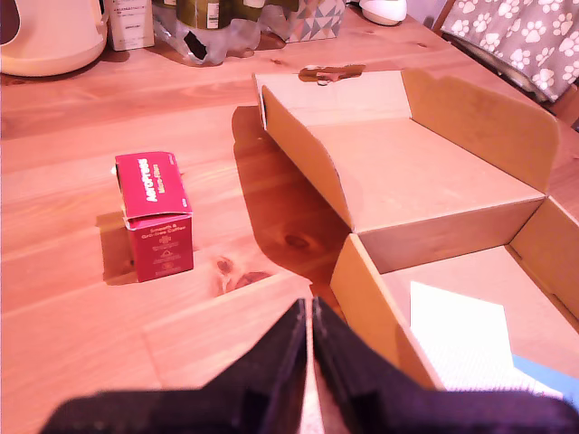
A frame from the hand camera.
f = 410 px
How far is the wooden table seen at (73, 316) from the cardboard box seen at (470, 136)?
38.8 centimeters

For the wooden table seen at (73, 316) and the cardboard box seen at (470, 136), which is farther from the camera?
the cardboard box

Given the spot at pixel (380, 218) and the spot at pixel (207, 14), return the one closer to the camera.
the spot at pixel (380, 218)

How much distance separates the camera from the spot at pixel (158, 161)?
29.5 centimeters

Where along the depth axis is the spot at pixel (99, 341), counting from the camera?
27.3 centimeters

